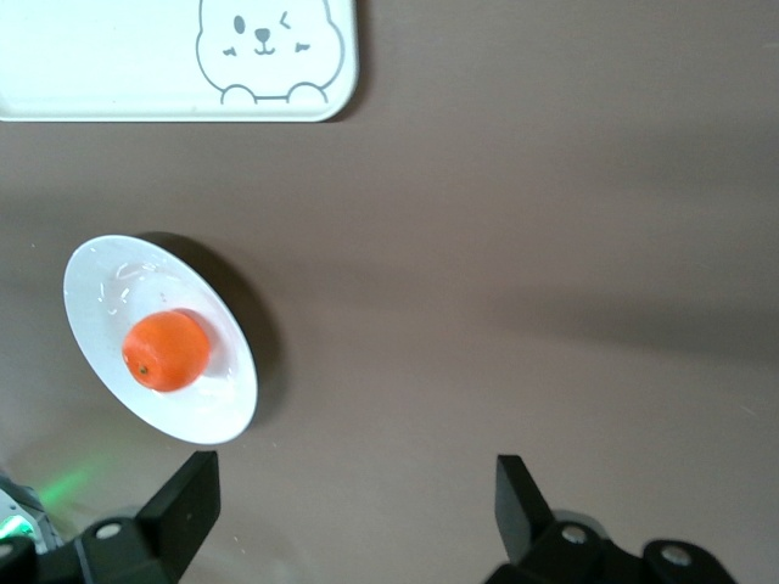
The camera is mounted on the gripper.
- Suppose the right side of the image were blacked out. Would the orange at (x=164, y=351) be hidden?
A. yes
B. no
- B
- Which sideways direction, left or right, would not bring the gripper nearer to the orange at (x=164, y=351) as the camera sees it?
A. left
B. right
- B
